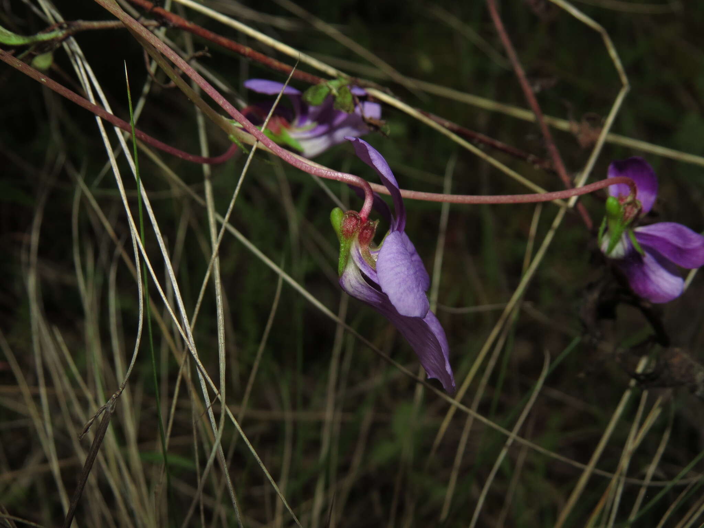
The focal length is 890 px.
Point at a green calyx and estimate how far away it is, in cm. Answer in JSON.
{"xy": [341, 238], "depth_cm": 8.2}
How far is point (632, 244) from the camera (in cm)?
9.4
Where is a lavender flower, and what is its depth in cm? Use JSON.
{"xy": [391, 272], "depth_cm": 7.5}
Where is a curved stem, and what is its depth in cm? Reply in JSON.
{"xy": [511, 197], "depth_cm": 8.7}
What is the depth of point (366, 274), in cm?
8.1
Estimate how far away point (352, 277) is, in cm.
8.2
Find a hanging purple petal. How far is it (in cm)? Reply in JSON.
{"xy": [407, 327], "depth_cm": 8.1}
